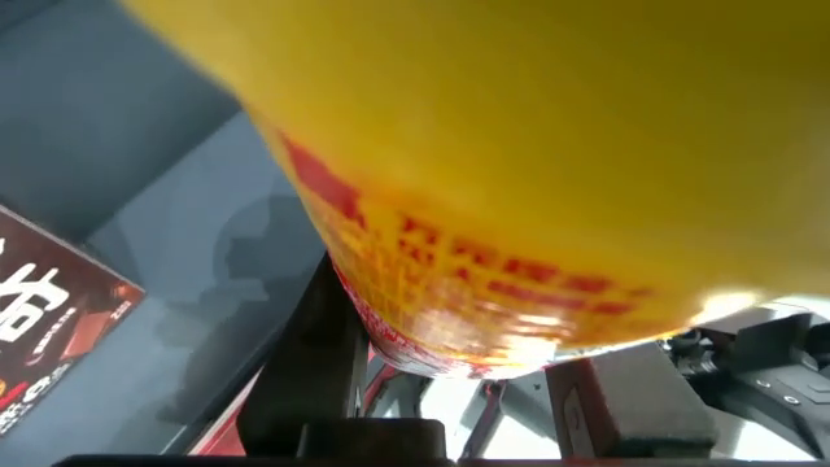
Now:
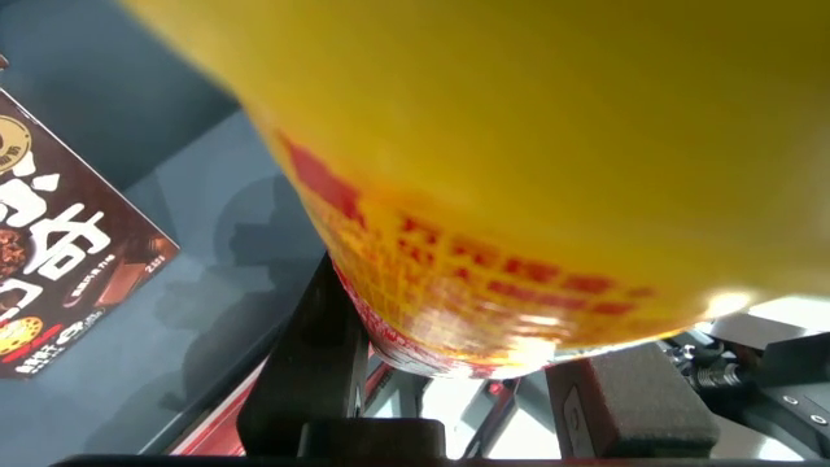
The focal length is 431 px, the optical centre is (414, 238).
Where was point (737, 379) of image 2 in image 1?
[714, 366]
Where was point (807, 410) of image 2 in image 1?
[779, 392]
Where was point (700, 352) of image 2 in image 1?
[679, 341]
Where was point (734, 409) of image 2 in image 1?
[713, 395]
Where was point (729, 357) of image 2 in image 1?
[706, 344]
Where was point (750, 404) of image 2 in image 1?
[726, 389]
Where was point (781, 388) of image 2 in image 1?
[754, 372]
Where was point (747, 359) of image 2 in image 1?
[722, 346]
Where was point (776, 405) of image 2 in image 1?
[750, 389]
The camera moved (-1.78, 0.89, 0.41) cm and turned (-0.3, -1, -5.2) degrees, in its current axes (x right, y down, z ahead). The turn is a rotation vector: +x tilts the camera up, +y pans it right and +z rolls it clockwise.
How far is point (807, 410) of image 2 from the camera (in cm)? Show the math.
Match in image 1: (779, 392)
Lens distortion: small
Without the rotation = (779, 392) rotated by (0.3, 1, 5.2) degrees = (776, 425)
Parallax in x = 776 - 807 = -31 px
Pixels from centre = 776 - 414 = 362 px
Depth = (focal length × move right - pixels from centre × move ahead) / parallax = (431 × (-1.78) - 362 × 0.41) / (-31) = (-767.18 - 148.42) / (-31) = -915.6 / (-31) = 29.5 cm
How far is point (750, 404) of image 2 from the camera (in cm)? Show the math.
Match in image 1: (726, 389)
Lens distortion: small
Without the rotation = (726, 389) rotated by (0.3, 1, 5.2) degrees = (722, 417)
Parallax in x = 722 - 750 = -28 px
Pixels from centre = 722 - 414 = 308 px
Depth = (focal length × move right - pixels from centre × move ahead) / parallax = (431 × (-1.78) - 308 × 0.41) / (-28) = (-767.18 - 126.28) / (-28) = -893.46 / (-28) = 31.9 cm
